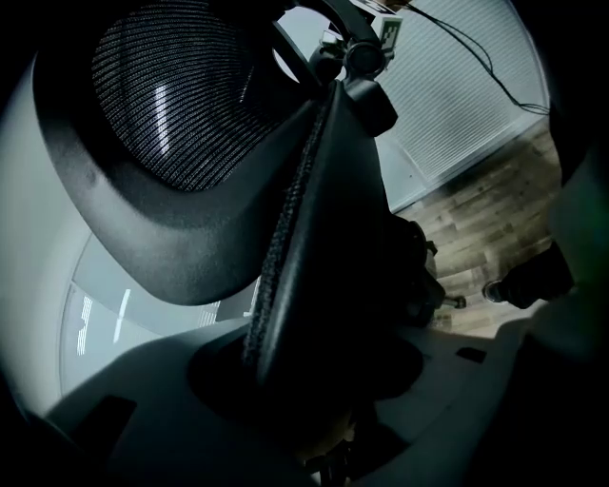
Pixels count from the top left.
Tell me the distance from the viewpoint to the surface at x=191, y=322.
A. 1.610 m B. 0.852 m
B. 0.852 m
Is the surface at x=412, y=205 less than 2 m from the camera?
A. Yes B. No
A. Yes
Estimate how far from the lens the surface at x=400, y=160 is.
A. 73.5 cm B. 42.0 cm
A. 73.5 cm
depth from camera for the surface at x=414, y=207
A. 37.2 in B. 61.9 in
A. 37.2 in
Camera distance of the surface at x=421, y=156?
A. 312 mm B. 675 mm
B. 675 mm
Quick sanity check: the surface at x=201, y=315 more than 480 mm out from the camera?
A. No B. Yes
B. Yes
